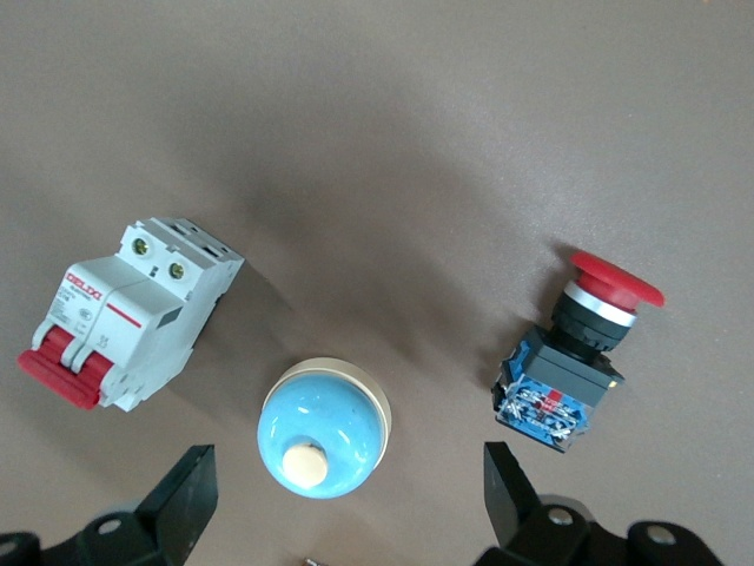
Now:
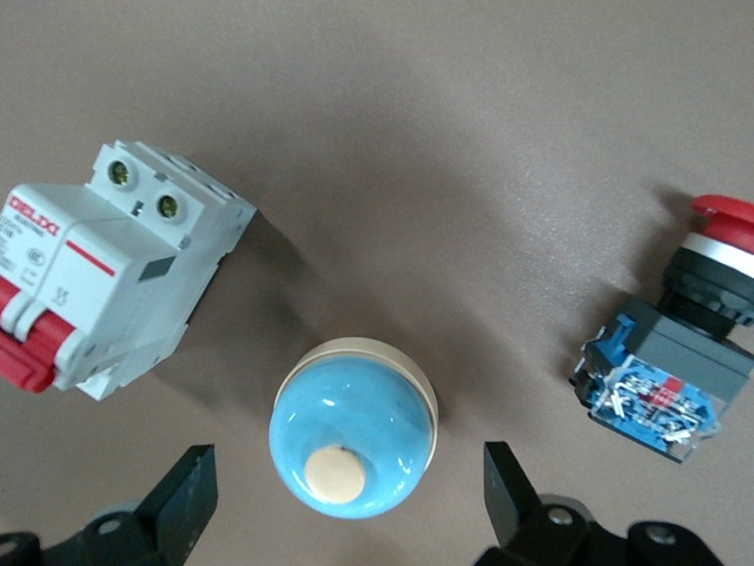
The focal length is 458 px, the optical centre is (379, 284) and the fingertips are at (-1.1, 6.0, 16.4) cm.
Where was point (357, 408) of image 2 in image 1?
[324, 415]
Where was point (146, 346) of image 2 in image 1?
[162, 369]
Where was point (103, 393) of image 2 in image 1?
[130, 406]
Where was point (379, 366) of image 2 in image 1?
[341, 381]
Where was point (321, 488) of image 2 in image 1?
[295, 475]
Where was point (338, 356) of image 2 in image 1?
[310, 374]
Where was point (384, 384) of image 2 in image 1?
[344, 396]
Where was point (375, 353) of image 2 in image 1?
[338, 371]
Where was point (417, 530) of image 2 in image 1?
[378, 507]
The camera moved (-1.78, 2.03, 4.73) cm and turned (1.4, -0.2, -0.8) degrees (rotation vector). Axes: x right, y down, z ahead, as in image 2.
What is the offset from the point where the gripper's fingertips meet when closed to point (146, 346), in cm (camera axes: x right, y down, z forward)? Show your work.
Match in image 1: (162, 369)
Lens distortion: small
With the camera's turn undone = (162, 369) rotated by (-1.4, 0.2, 0.8) degrees = (162, 377)
Parallax in y = 377 - 346 = 31 px
Pixels from centre = 377 - 284 = 93 px
Depth = (focal length × move down - pixels from centre × move ahead) / parallax = (458 × 2.03 - 93 × 4.73) / 31 = (929.74 - 439.89) / 31 = 489.85 / 31 = 15.8 cm
Right of the camera = (x - centre x) × depth / focal length = (146 - 379) × 15.8 / 458 = -8.0 cm
Down from the camera = (y - centre y) × depth / focal length = (346 - 284) × 15.8 / 458 = 2.1 cm
Offset = (right, down, depth) - fingertips = (-8.0, 2.1, 15.8) - (-1.1, 6.0, 16.4) = (-6.9, -3.9, -0.6) cm
Between the fingers? no
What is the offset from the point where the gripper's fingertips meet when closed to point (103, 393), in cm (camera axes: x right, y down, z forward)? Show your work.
Match in image 1: (130, 406)
Lens distortion: small
With the camera's turn undone = (130, 406) rotated by (-1.4, 0.2, 0.8) degrees = (129, 414)
Parallax in x = 129 - 103 = 26 px
Pixels from centre = 129 - 379 = -250 px
Depth = (focal length × move right - pixels from centre × move ahead) / parallax = (458 × (-1.78) - (-250) × 4.73) / 26 = (-815.24 - (-1182.5)) / 26 = 367.26 / 26 = 14.1 cm
Right of the camera ≈ -8.7 cm
Down from the camera ≈ 3.4 cm
Offset = (right, down, depth) - fingertips = (-8.7, 3.4, 14.1) - (-1.1, 6.0, 16.4) = (-7.6, -2.6, -2.3) cm
Between the fingers? no
